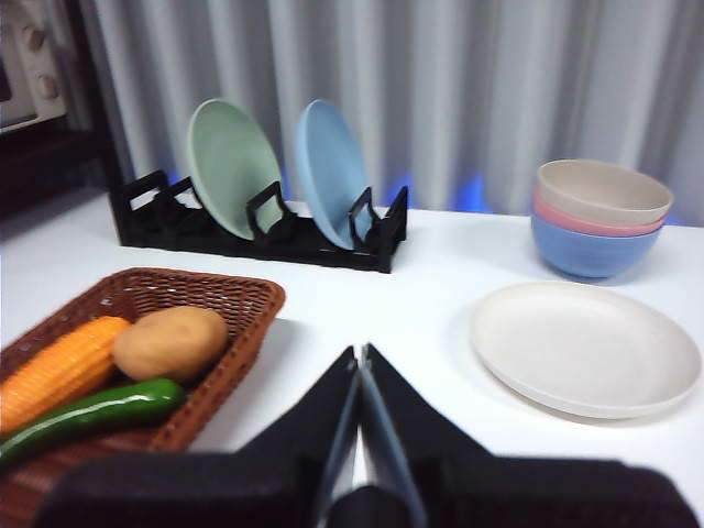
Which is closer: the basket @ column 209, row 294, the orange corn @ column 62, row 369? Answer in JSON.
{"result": "orange corn"}
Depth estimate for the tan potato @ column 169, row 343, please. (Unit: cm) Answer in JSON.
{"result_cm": 39.6}
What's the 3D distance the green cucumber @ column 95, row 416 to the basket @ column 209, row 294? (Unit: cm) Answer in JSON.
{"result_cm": 15.9}
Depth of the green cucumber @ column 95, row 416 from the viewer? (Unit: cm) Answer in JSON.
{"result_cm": 36.5}
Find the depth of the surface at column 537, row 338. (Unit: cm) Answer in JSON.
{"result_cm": 49.5}
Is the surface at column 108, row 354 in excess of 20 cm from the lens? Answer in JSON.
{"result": true}
